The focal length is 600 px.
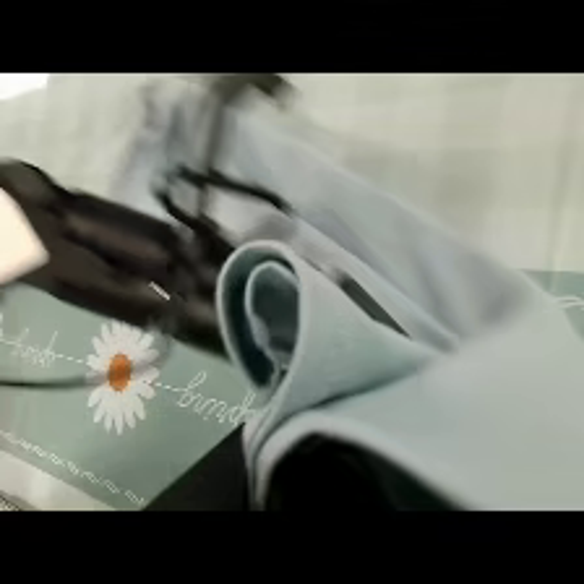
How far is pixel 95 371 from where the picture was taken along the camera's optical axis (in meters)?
0.638

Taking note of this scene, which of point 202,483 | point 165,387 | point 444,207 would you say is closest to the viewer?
point 202,483

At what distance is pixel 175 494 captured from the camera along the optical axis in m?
0.138

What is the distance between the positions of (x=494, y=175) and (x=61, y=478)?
527 millimetres

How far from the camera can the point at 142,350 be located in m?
0.592

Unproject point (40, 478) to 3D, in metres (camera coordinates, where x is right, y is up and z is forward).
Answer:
(-0.243, -0.176, 0.681)

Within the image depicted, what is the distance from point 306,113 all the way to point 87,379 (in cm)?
35.8

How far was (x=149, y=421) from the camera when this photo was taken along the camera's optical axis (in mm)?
573

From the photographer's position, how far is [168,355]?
56.6cm

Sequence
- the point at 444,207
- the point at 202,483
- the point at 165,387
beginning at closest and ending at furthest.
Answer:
the point at 202,483 → the point at 444,207 → the point at 165,387

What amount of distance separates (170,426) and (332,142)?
11.32 inches

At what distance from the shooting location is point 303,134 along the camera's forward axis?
0.490 metres

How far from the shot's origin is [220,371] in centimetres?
52.0

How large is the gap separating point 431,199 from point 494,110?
0.067 metres

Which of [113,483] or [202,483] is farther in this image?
[113,483]

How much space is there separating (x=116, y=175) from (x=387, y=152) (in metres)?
0.323

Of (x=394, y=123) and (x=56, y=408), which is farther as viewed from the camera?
(x=56, y=408)

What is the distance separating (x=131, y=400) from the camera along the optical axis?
59.4 centimetres

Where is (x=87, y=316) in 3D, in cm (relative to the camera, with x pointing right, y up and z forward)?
(-18.3, 0.8, 65.8)

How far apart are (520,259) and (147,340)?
350mm

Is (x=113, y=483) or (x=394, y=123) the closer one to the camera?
(x=394, y=123)

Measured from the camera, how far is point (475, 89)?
0.400 metres

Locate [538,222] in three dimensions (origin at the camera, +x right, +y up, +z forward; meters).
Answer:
(0.177, 0.063, 0.371)
